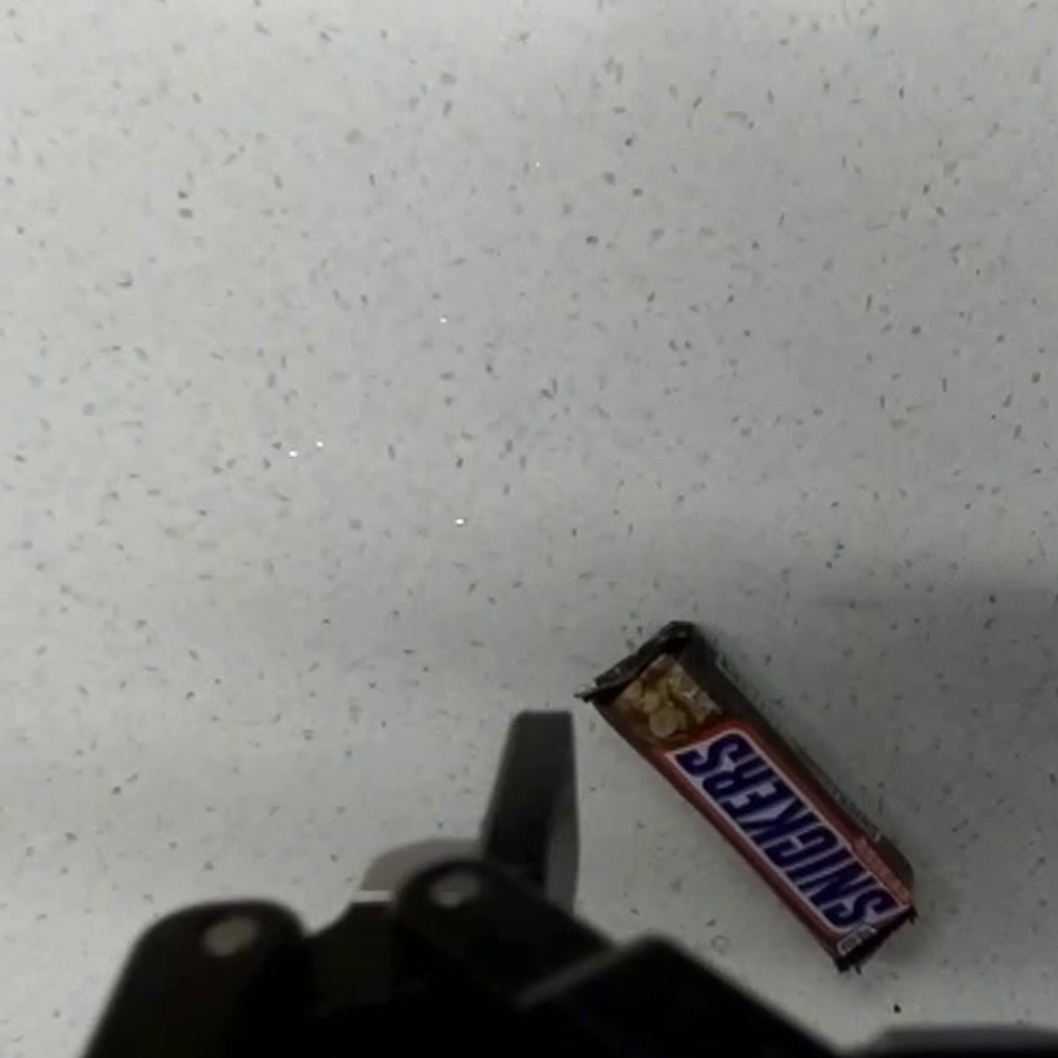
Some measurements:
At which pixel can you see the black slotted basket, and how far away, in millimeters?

not in the image

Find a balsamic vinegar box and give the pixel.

can't see any balsamic vinegar box

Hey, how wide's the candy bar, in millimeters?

~31 mm

